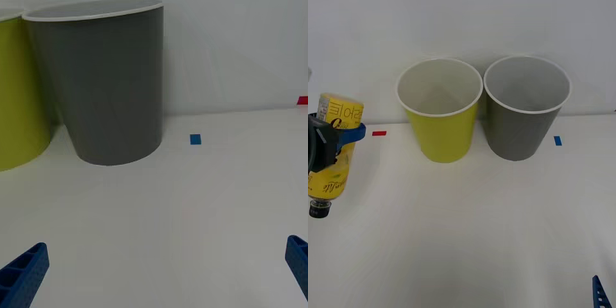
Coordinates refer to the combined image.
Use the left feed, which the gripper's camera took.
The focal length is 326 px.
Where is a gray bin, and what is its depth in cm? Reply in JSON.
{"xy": [103, 86], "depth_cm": 45.9}
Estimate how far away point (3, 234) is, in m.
0.43
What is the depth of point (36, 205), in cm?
47.4
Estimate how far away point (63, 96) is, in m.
0.49
